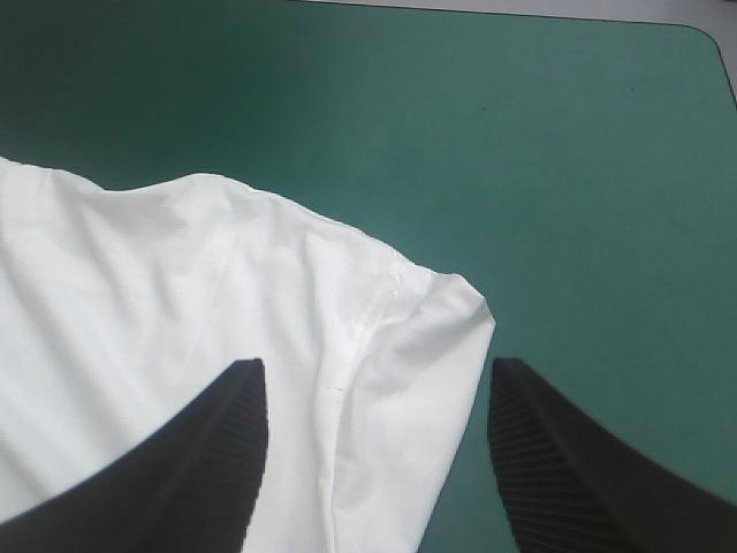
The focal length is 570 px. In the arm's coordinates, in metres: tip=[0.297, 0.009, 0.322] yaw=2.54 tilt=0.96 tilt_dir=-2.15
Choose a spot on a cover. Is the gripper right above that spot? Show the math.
Cover: pixel (265, 311)
Going straight down, the gripper lands at: (374, 544)
Offset right in the image ≈ -0.078 m
Offset up in the image ≈ 0.147 m
Image right, in the arm's axes = (cos(yaw), sin(yaw)) = (cos(2.54), sin(2.54)) = (-0.824, 0.566)
Image up, in the arm's axes = (-sin(yaw), cos(yaw)) = (-0.566, -0.824)
Move = offset right × image right + offset up × image up = -0.078 × (-0.824, 0.566) + 0.147 × (-0.566, -0.824) = (-0.019, -0.165) m
Goal = tip + move = (0.297, 0.009) + (-0.019, -0.165) = (0.278, -0.156) m
Distance to move = √((-0.019)² + (-0.165)²) = 0.166 m
Lined up (within 0.02 m)? 0.166 ≥ 0.02, so no
